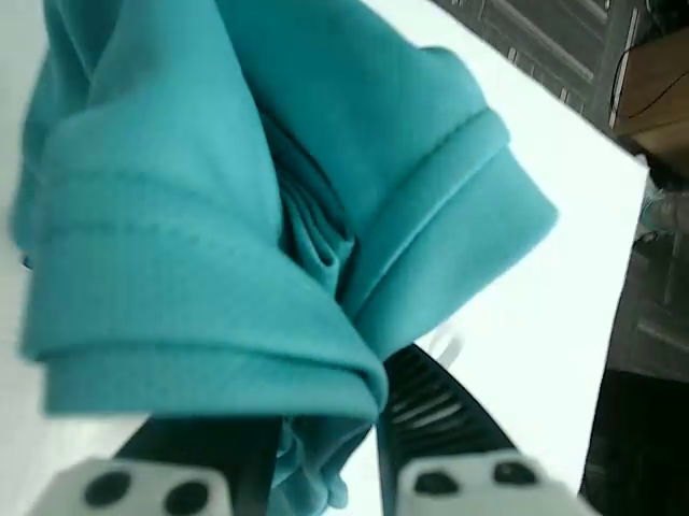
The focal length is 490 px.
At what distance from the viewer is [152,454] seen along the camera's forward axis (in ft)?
0.265

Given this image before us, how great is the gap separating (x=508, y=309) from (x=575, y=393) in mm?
104

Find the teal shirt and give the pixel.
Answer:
(248, 215)

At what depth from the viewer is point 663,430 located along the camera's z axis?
1.156 m

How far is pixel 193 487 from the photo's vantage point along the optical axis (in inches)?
2.86

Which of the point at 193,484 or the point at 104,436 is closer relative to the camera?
the point at 193,484

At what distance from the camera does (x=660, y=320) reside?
58.29 inches

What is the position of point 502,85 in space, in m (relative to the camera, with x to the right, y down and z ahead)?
(0.125, -0.127, 0.374)

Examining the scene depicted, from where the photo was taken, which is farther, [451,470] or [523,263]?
[523,263]

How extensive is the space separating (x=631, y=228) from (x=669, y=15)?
163.7 cm

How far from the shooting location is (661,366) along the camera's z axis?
58.42 inches

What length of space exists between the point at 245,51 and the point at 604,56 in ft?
5.583

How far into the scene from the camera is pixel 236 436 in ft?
0.286

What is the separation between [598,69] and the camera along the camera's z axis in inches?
58.17

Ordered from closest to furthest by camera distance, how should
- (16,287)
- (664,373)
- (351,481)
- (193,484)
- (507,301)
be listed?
(193,484), (16,287), (351,481), (507,301), (664,373)

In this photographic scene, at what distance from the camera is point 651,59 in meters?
1.476

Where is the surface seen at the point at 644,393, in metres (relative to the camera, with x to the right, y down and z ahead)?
(0.757, 0.354, 1.214)

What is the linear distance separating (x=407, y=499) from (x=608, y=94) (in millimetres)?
1725
